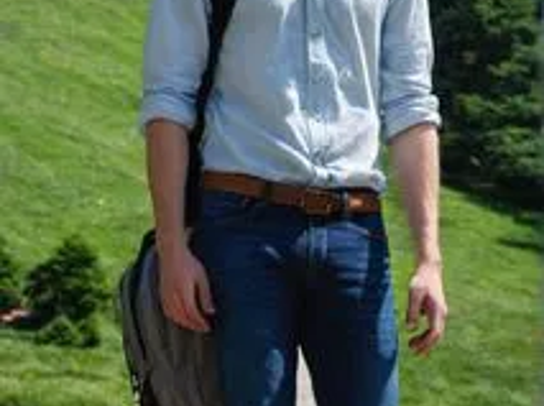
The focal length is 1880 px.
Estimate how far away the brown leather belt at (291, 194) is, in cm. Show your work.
Opposite edges: (202, 186), (381, 207)
True size ~ 34.7 cm
Size in pixels = sqrt((381 - 202)**2 + (207 - 186)**2) = 180 px
Distance = focal length * true size / size in pixels = 1880 * 34.7 / 180 = 362.4 cm
